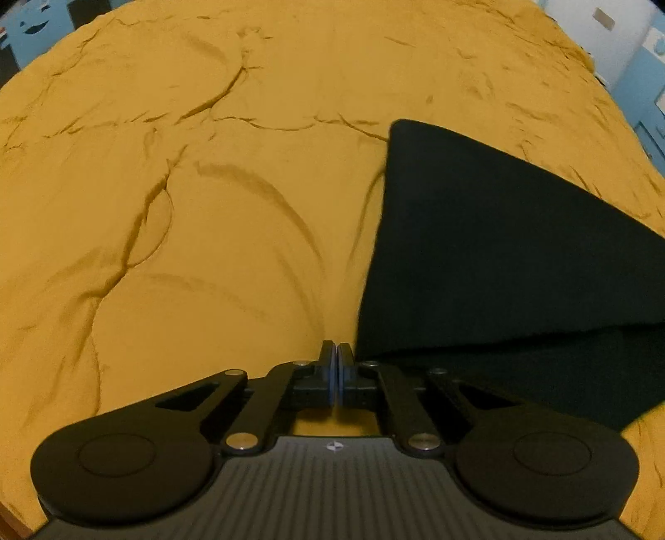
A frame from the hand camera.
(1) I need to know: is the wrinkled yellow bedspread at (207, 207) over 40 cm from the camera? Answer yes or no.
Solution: No.
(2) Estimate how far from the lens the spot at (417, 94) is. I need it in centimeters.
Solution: About 30.1 cm.
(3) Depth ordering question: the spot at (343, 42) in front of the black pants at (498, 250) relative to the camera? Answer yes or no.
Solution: No.
